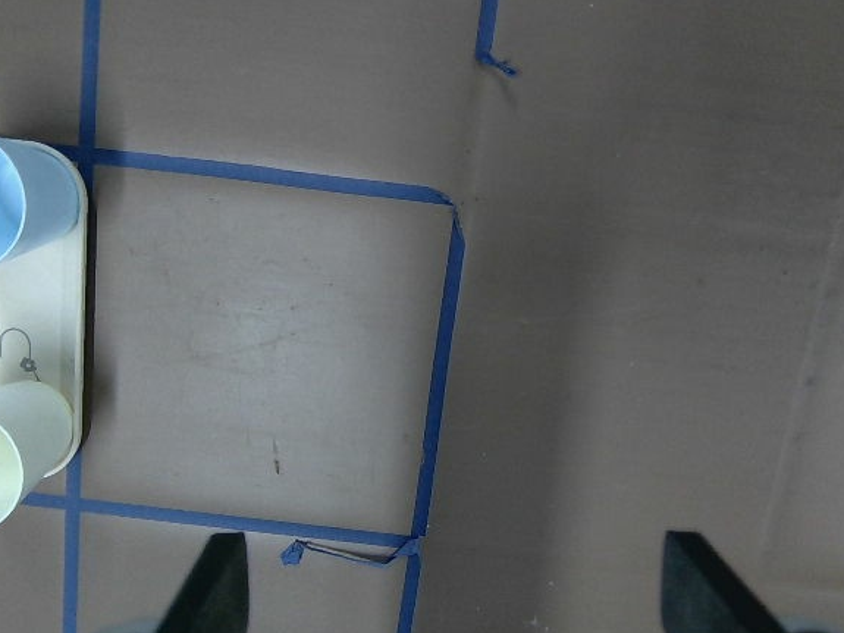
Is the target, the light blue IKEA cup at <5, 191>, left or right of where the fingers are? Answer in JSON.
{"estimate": "left"}
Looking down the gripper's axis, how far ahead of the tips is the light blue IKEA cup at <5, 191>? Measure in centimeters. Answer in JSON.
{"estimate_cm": 28.3}
